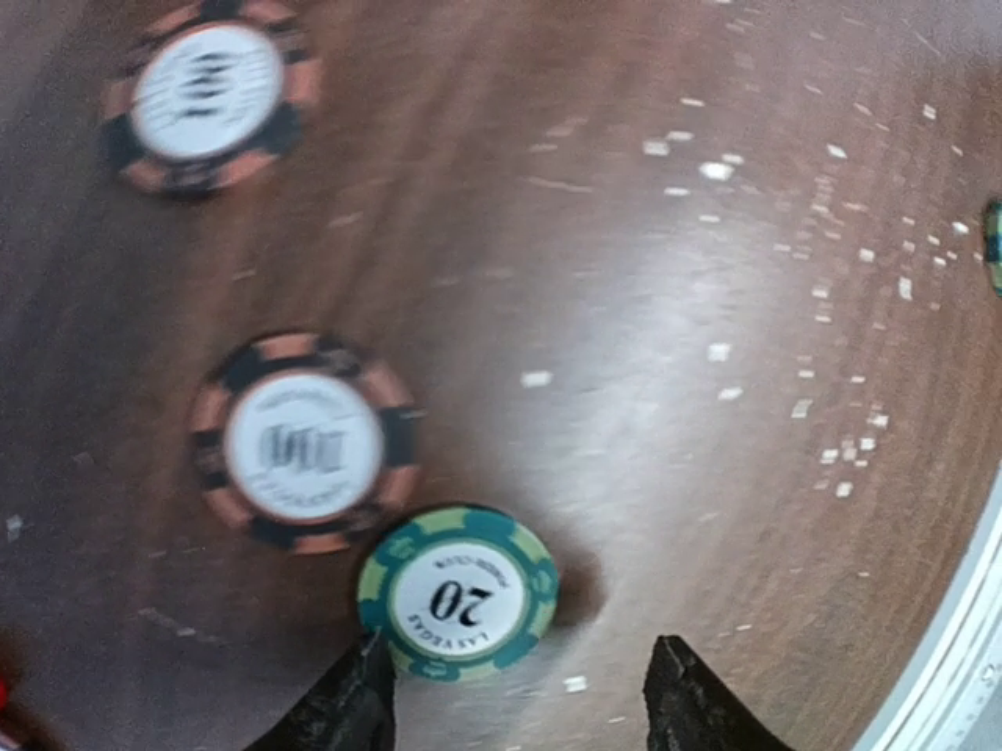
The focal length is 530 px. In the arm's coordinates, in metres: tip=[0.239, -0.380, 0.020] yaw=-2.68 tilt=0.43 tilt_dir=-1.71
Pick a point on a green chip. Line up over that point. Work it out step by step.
Green chip: at (461, 585)
Spot straight below the gripper: (511, 645)
Offset right in the picture ≈ -0.010 m
Offset up in the picture ≈ 0.015 m
Picture right, in the arm's axes = (cos(yaw), sin(yaw)) = (cos(-2.68), sin(-2.68)) = (-0.895, -0.445)
Picture up, in the arm's axes = (-sin(yaw), cos(yaw)) = (0.445, -0.895)
Move = offset right × picture right + offset up × picture up = -0.010 × (-0.895, -0.445) + 0.015 × (0.445, -0.895) = (0.016, -0.009) m
Target = tip + move = (0.239, -0.380) + (0.016, -0.009) = (0.255, -0.389) m
Length of the move = √(0.016² + (-0.009)²) = 0.018 m
Lined up to begin with (within 0.02 m)? 0.018 < 0.02, so yes
